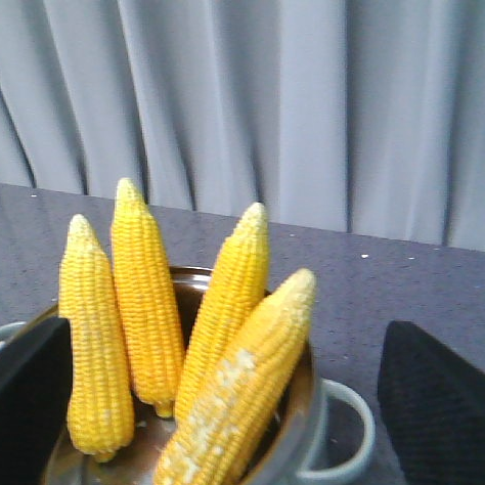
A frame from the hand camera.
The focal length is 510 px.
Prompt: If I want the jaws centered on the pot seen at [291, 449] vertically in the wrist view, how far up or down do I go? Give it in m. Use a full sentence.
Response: In the wrist camera image, the vertical offset of the pot seen at [291, 449] from the gripper's pointing line is 0.146 m down.

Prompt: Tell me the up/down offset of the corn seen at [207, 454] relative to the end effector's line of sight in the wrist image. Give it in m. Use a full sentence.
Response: Viewed through the wrist-mounted camera, the corn seen at [207, 454] is displaced vertically from the gripper's boresight by 0.173 m down.

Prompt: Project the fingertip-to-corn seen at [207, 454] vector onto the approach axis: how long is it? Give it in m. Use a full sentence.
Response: Counting only the direction the gripper points, the corn seen at [207, 454] is ahead of the jaw tips by 0.145 m.

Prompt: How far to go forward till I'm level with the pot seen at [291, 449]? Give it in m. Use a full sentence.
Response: The approach-axis offset between the TCP and the pot seen at [291, 449] is 0.120 m.

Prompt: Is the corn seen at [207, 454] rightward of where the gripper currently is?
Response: no

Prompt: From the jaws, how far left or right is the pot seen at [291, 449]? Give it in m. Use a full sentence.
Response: The left-right offset of the pot seen at [291, 449] with respect to the end effector is 0.035 m right.

